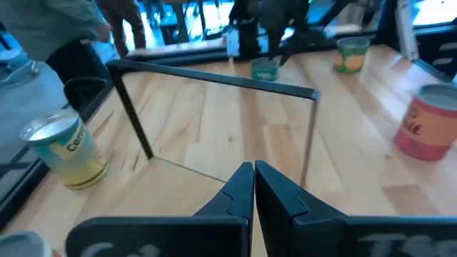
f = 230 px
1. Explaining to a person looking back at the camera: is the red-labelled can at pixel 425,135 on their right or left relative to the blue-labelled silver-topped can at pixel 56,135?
Left
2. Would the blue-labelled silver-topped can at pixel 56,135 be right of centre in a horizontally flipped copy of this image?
Yes
